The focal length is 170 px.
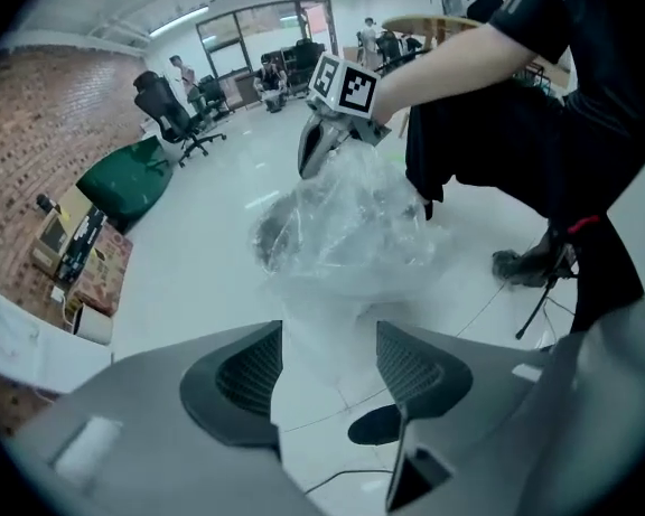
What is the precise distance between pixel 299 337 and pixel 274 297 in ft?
0.525

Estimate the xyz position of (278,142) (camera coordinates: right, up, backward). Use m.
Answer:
(-0.392, 0.992, -1.250)

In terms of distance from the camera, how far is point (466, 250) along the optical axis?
51.0 cm

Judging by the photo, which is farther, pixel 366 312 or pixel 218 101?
pixel 218 101

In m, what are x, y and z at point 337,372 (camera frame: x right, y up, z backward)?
(0.039, -0.314, -0.420)

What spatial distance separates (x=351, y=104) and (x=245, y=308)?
0.625m

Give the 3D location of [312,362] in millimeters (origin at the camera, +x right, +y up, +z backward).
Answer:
(-28, -296, -444)

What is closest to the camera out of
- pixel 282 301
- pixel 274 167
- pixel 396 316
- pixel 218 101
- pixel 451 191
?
pixel 396 316

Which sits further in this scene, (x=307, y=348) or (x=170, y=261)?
(x=170, y=261)

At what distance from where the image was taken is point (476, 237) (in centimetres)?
52.1

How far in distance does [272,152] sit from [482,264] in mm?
1461

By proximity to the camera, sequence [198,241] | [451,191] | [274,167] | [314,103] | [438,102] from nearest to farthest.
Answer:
[314,103] < [438,102] < [451,191] < [198,241] < [274,167]

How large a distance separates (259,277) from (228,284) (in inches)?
5.36

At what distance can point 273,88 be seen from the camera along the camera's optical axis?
1844mm

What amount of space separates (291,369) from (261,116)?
121.22 inches

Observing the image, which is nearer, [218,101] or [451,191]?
[451,191]

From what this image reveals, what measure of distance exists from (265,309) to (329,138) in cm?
52.2

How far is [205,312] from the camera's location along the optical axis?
22.77 inches

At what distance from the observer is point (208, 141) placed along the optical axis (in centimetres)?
193.2

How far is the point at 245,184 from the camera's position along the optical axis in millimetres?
976

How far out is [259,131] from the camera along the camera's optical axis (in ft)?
5.172

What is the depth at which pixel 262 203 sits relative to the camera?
83.2cm

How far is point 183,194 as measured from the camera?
1149mm
